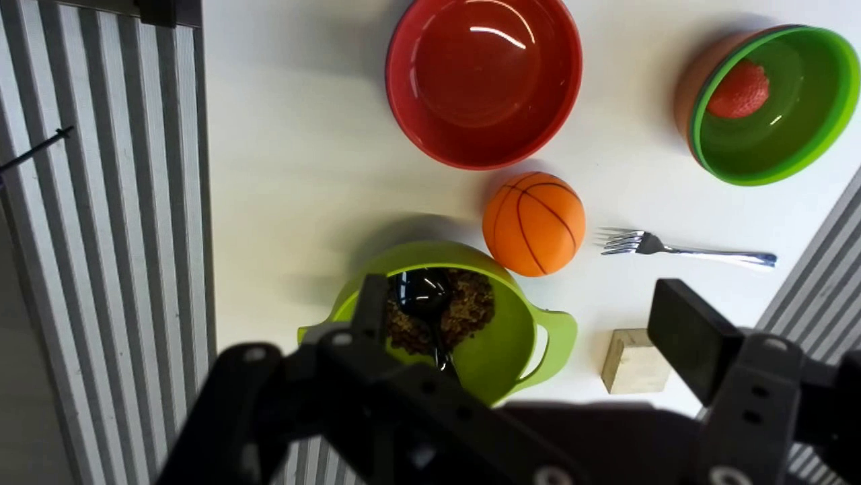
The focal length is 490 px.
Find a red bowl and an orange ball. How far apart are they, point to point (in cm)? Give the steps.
Red bowl: at (481, 75), depth: about 40.0 cm
Orange ball: at (535, 224), depth: about 39.1 cm
Gap in the image plane: about 12.9 cm
Depth gap = 40.0 - 39.1 = 0.9 cm
Distance = sqrt(gap in the image plane^2 + depth gap^2) = sqrt(12.9^2 + 0.9^2) = 12.9 cm
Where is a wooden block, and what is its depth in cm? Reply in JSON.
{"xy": [632, 366], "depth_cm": 54.6}
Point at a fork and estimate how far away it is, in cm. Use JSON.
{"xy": [693, 252], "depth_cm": 50.5}
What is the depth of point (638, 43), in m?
0.397
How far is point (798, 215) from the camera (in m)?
0.497
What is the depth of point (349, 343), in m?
0.114
